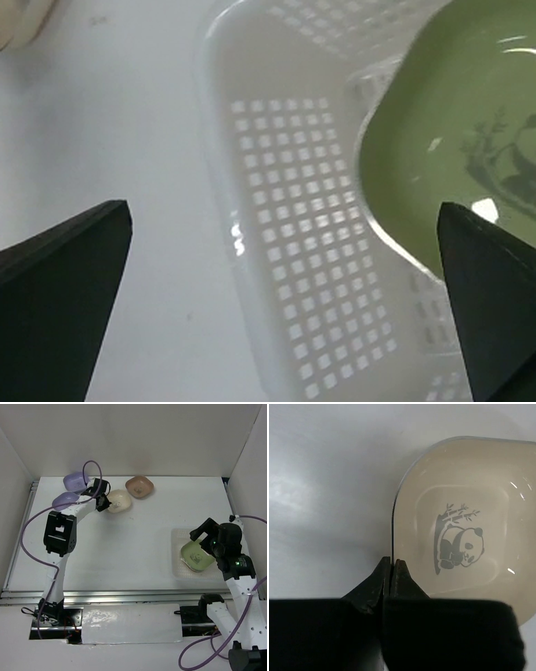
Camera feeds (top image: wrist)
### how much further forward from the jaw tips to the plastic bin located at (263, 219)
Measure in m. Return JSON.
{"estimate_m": 0.075}

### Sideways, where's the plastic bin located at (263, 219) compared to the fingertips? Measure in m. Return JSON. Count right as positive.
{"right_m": -0.016}

